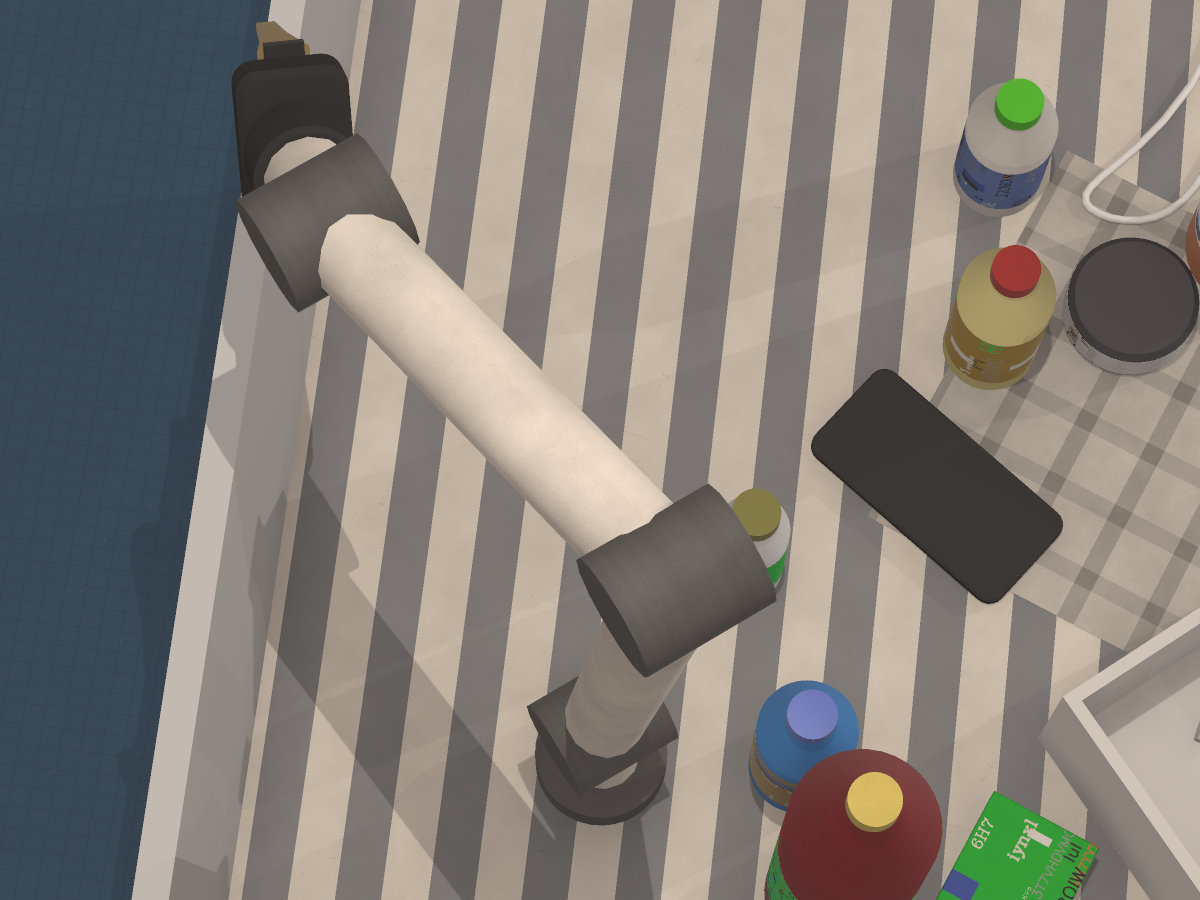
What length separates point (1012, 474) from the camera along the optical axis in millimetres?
2295

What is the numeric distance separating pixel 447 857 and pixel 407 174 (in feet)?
1.496

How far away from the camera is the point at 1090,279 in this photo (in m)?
2.304

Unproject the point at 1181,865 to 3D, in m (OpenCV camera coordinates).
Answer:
(0.343, 0.245, 2.110)

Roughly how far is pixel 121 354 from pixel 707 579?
4.907 ft

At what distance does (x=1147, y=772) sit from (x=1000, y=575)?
155mm

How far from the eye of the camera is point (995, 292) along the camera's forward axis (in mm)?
2197

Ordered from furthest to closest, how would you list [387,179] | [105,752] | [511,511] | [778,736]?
1. [105,752]
2. [511,511]
3. [778,736]
4. [387,179]

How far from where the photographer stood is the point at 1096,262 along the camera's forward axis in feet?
7.570

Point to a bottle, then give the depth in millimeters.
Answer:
(856, 831), 1946 millimeters

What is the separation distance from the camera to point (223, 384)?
2.024 metres

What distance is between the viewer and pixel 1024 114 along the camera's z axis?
2233 millimetres

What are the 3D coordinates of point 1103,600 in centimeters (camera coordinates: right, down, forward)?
(32.1, 9.6, 227.9)

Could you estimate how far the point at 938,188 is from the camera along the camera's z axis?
235.9 cm

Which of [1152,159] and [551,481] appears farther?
[1152,159]

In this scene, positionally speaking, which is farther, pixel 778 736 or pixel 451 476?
pixel 451 476

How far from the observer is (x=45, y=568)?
2.953 metres

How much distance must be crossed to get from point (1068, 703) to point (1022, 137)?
367 millimetres
